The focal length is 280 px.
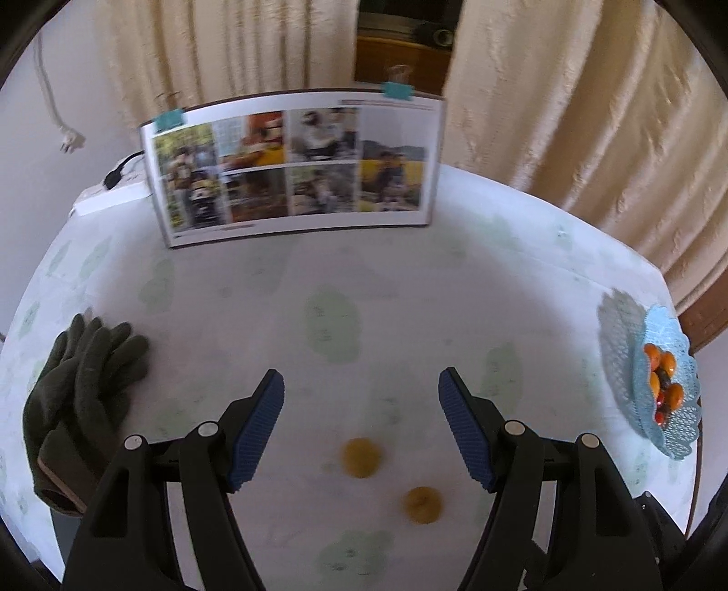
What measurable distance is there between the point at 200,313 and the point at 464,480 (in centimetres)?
25.8

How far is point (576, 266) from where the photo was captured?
0.300 meters

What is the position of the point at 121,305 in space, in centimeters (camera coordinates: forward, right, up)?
(21.2, -24.9, -0.6)

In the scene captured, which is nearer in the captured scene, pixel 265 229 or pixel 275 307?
pixel 275 307

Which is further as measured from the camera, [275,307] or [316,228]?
[316,228]

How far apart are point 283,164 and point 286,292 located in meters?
0.120

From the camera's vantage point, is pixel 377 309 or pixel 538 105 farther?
pixel 538 105

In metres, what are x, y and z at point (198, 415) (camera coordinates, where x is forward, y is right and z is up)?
(0.175, -0.125, -0.089)

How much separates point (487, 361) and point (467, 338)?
1.10 inches

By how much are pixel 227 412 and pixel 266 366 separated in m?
0.126

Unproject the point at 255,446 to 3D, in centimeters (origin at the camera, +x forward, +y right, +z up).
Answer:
(7.8, -3.5, -4.8)

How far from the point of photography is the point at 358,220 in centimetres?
28.3

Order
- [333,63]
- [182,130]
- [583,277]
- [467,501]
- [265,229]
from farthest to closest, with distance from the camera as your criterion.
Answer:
[333,63] → [583,277] → [265,229] → [182,130] → [467,501]

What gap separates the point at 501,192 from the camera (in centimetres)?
33.2

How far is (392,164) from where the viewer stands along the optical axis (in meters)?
0.250

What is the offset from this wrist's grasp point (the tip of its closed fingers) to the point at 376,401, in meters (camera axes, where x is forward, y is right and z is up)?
(0.068, 0.012, -0.041)

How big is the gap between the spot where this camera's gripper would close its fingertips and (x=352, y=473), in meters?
0.084

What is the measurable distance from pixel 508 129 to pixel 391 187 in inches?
14.98

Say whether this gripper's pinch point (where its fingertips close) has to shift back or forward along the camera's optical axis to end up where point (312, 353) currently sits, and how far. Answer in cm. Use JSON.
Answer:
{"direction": "forward", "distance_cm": 8.3}

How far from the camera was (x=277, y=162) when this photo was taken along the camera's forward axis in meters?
0.228

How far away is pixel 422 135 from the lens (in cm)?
23.2

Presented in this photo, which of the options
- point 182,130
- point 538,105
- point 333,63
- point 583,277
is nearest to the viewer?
point 182,130

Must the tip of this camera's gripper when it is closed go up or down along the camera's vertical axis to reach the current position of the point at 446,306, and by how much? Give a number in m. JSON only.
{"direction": "up", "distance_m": 0.028}

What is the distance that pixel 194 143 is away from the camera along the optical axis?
19.5 cm

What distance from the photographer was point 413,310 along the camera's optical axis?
0.243 metres

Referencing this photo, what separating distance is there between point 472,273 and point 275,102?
9.87 inches

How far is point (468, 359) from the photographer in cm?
22.2
